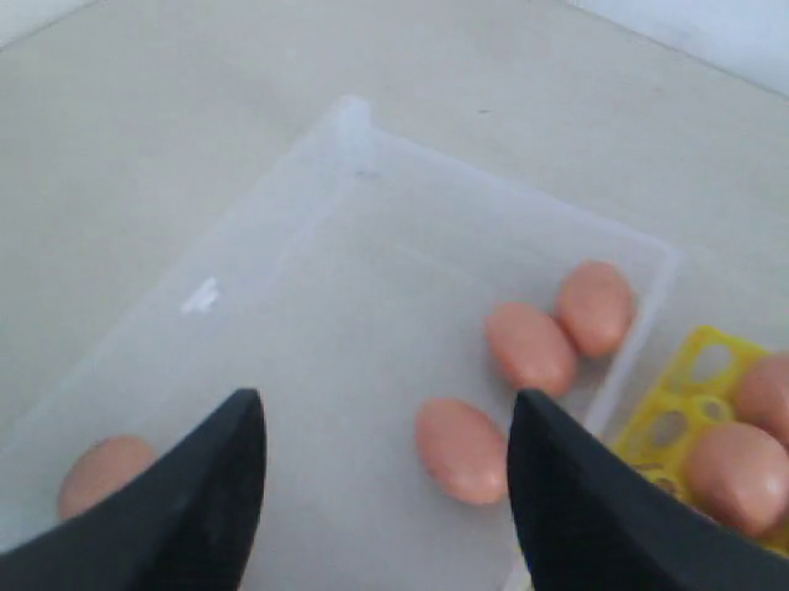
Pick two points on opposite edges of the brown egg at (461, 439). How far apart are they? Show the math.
Physical size: about 4.7 cm
Endpoints: (461, 402), (461, 500)
Apparent size = 500 - 402 = 98 px
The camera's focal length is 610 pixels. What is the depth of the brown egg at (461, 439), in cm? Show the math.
Distance from the camera = focal length * physical size / apparent size = 610 * 4.7 / 98 = 29.3 cm
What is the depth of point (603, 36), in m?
0.538
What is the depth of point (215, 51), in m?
0.592
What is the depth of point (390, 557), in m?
0.312
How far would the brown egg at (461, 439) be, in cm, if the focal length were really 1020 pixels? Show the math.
Distance from the camera = focal length * physical size / apparent size = 1020 * 4.7 / 98 = 48.9 cm
